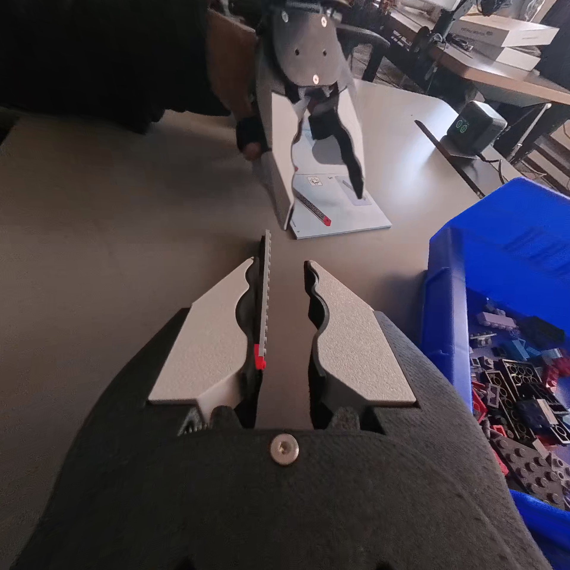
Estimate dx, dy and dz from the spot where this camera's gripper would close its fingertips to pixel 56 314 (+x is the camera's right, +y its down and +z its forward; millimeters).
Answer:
(-144, 34, 0)

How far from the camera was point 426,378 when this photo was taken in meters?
0.071

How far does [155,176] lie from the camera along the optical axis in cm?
23.7

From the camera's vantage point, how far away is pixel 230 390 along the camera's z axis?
0.225 ft

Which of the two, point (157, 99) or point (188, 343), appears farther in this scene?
point (157, 99)

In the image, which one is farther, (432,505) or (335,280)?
(335,280)

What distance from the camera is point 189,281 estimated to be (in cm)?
18.7

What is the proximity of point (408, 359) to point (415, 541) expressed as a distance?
0.045 meters

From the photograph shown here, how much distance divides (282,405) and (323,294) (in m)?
0.092

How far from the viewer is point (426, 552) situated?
0.127 feet

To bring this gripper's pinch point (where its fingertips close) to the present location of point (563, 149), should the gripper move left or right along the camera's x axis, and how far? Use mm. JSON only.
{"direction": "right", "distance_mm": 2748}

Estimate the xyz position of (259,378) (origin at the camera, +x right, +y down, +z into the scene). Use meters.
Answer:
(-0.017, 0.062, 0.159)

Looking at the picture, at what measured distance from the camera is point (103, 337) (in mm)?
152

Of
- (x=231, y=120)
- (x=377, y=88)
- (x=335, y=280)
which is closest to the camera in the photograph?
(x=335, y=280)

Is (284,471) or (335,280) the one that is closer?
(284,471)

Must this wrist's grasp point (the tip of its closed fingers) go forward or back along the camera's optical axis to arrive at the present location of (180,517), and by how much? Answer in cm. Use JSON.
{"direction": "back", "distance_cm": 11.2}

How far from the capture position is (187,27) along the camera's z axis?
206 mm

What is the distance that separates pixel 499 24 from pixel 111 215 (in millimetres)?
1882

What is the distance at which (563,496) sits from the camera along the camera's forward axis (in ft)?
0.477

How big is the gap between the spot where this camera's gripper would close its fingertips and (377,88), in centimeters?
61.3

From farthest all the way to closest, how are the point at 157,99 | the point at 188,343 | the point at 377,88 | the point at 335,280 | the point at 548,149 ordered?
the point at 548,149 > the point at 377,88 > the point at 157,99 > the point at 335,280 > the point at 188,343

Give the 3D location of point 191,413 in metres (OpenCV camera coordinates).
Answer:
(-0.024, 0.033, 0.061)

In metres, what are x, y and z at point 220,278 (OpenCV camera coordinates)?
(-0.052, -0.005, 0.194)

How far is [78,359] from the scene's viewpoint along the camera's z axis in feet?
0.469

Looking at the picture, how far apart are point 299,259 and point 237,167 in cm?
14.0

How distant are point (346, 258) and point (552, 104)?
1.962 m

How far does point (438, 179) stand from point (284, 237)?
0.991 feet
